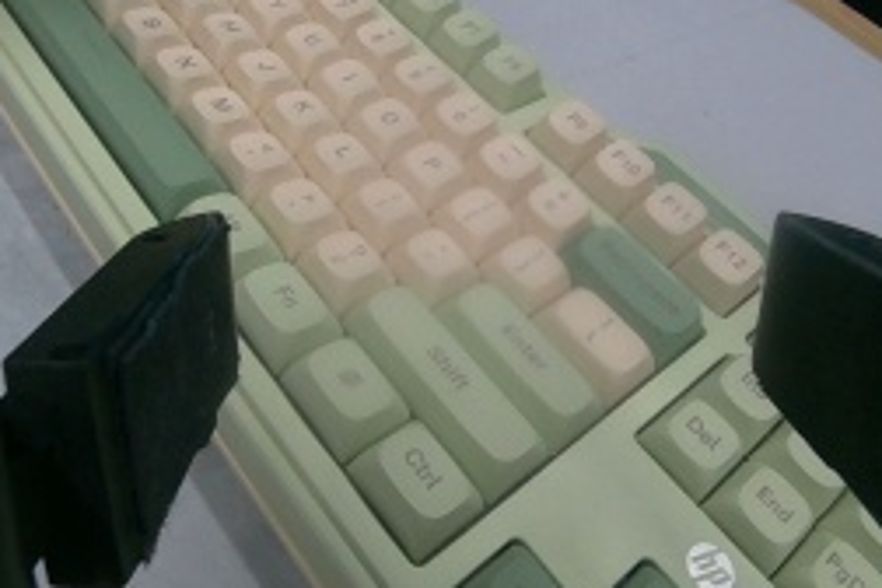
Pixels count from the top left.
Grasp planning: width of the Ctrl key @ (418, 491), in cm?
about 1.7 cm

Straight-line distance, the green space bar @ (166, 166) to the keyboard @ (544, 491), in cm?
about 11.2 cm

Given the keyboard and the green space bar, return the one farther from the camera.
the green space bar

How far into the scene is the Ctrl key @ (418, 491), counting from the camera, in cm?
about 14.2 cm

